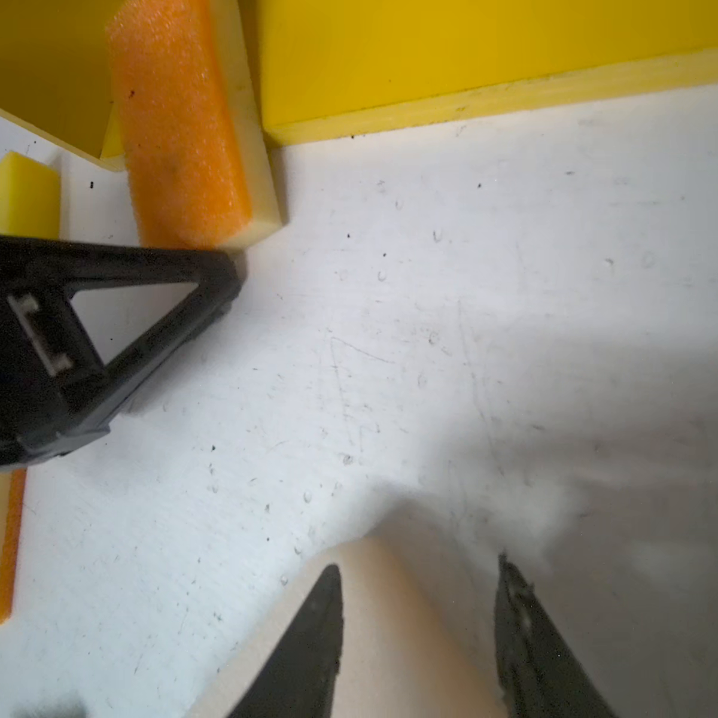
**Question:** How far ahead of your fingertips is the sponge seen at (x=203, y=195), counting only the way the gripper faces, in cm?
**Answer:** The sponge seen at (x=203, y=195) is 11.4 cm ahead.

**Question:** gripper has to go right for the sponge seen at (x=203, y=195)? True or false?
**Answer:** False.

